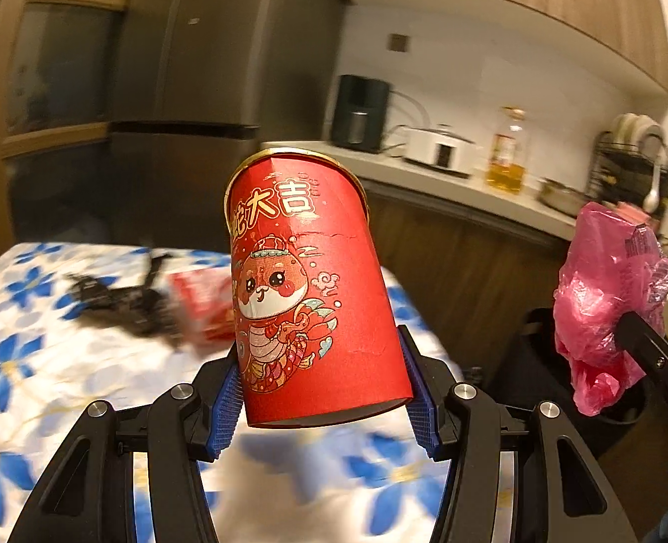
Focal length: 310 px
> For the log: distance between point (499, 273) and point (282, 345)? Measure in inches. Round it. Tell me briefly.
distance from point (499, 273) to point (282, 345) is roughly 36 inches
> What's the depth of point (205, 411) in this frame? Measure in inches. Round it. Tell me briefly.
The z-distance from the camera to point (205, 411) is 3 inches.
> At what distance from the camera does point (167, 224) appear? Measure in inches. Round it. Tell me briefly.
From where the picture was taken, point (167, 224) is about 37 inches away.
